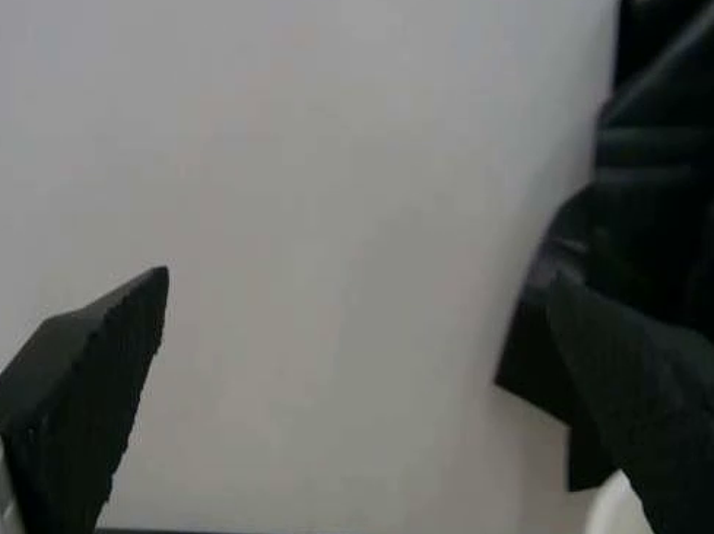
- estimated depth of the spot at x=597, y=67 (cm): 37.6
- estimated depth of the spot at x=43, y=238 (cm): 40.9
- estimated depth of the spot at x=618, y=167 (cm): 37.7
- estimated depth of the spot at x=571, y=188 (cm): 40.1
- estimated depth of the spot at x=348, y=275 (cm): 41.9
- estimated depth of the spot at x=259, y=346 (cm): 43.8
